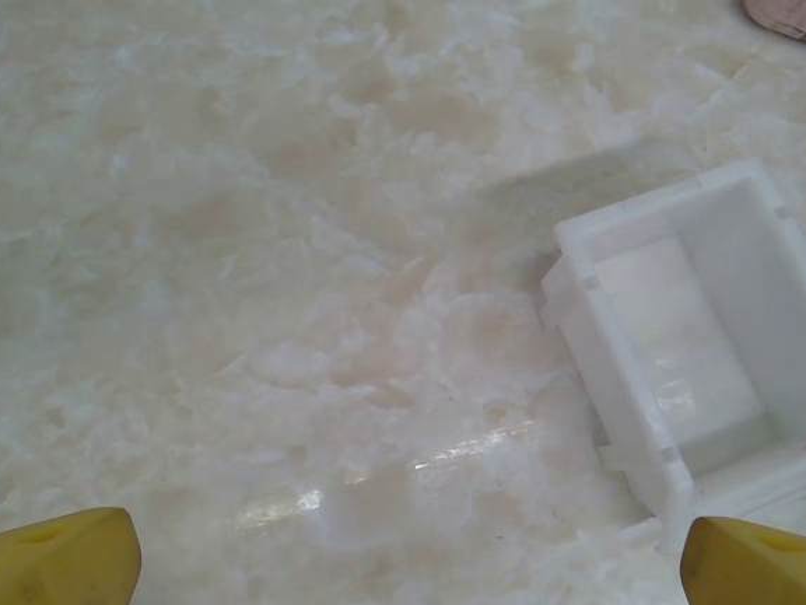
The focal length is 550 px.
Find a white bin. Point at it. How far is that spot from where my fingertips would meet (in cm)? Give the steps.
Where the fingertips would meet: pixel (411, 541), depth ~ 9.4 cm
White bin: pixel (712, 339), depth ~ 35.0 cm
Forward = object depth - fingertip depth = 35.0 - 9.4 = 25.6 cm
Right of the fingertips ~ 19.5 cm
Down from the fingertips ~ -3.5 cm
Total distance = sqrt(forward**2 + right**2 + down**2) = sqrt(25.6**2 + 19.5**2 + (-3.5)**2) = 32.4 cm
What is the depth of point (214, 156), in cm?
36.8
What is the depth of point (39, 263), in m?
0.35
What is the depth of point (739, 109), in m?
0.39
